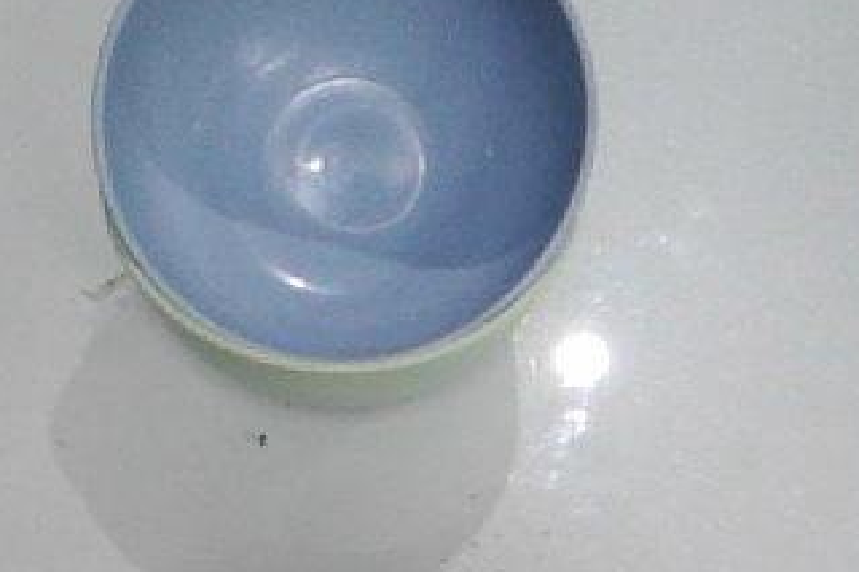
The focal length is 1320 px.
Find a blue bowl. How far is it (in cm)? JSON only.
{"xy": [342, 89], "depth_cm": 40.5}
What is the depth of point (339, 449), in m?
0.390
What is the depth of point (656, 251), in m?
0.421
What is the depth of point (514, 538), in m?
0.376
